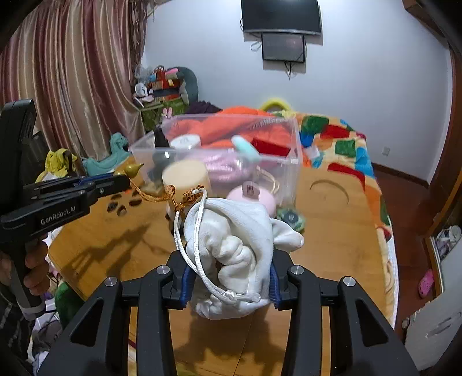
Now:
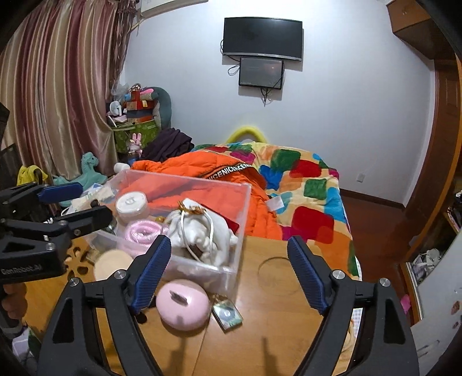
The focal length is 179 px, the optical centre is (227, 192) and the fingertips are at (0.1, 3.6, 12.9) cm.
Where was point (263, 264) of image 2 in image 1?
[314, 185]
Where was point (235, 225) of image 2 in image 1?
[286, 150]
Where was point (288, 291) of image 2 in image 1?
[338, 205]
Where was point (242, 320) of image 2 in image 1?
[305, 222]
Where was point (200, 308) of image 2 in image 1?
[270, 202]
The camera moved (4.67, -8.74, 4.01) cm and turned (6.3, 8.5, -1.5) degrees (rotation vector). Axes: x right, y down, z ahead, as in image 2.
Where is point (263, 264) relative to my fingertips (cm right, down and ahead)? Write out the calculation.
In image 1: (314, 185)
Lens distortion: too large to triangulate
Depth by eye ≈ 25.2 cm
Right of the camera ≈ 5.5 cm
Down from the camera ≈ 11.0 cm
From the fingertips = (right, down, depth) - fingertips = (5.5, 11.0, 25.2) - (0.1, 3.6, 12.9) = (5.4, 7.4, 12.3) cm
If I closed now, would that point be between the fingertips? no
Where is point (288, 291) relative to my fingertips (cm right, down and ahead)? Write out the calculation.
In image 1: (338, 205)
Lens distortion: too large to triangulate
Depth by eye ≈ 21.1 cm
Right of the camera ≈ 8.4 cm
Down from the camera ≈ 13.9 cm
From the fingertips = (right, down, depth) - fingertips = (8.4, 13.9, 21.1) - (0.1, 3.6, 12.9) = (8.3, 10.3, 8.2) cm
If I closed now, would that point be between the fingertips? no
